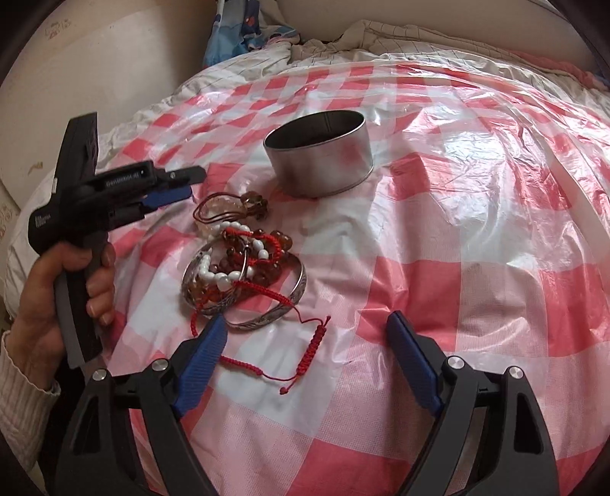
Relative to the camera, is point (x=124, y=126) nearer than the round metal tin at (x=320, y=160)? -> No
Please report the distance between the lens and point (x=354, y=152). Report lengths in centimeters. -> About 17.2cm.
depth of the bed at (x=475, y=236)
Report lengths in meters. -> That's 0.119m.
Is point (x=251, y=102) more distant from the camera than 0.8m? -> No
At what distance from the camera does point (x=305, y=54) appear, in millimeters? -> Roughly 664mm from the viewpoint.
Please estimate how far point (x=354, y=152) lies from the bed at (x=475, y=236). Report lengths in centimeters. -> roughly 11.1cm
